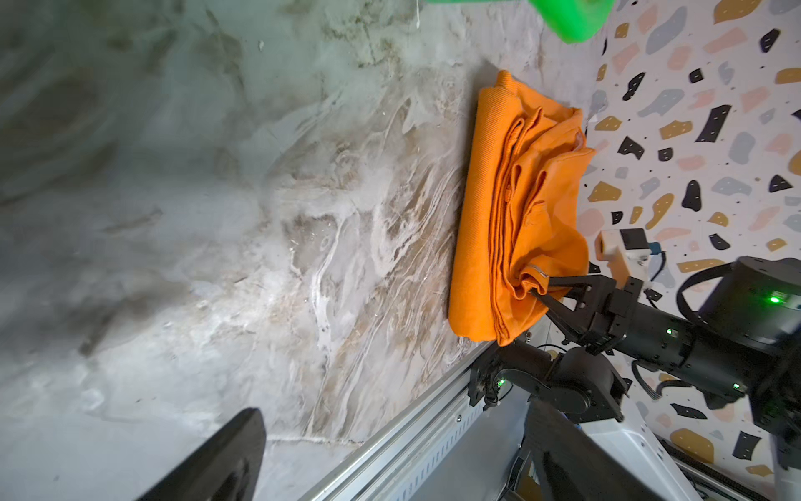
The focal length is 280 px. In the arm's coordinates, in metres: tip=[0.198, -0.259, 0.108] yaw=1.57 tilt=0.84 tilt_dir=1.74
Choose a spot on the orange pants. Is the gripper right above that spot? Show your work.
Orange pants: pixel (499, 208)
Going straight down, the gripper lands at: (272, 314)
Error right in the image ≈ 0.215 m
Error up in the image ≈ 0.028 m
Image right, in the arm's axes = (cos(yaw), sin(yaw)) = (cos(1.57), sin(1.57)) = (0.001, 1.000)
Image up, in the arm's axes = (-sin(yaw), cos(yaw)) = (-1.000, 0.001)
Move = error right · image right + error up · image up = 0.215 · (0.001, 1.000) + 0.028 · (-1.000, 0.001) = (-0.028, 0.215) m
Goal = tip + move = (0.198, -0.259) + (-0.028, 0.215) = (0.170, -0.044) m
Distance to move = √((-0.028)² + 0.215²) = 0.217 m
Lined up (within 0.02 m)? 0.217 ≥ 0.02, so no
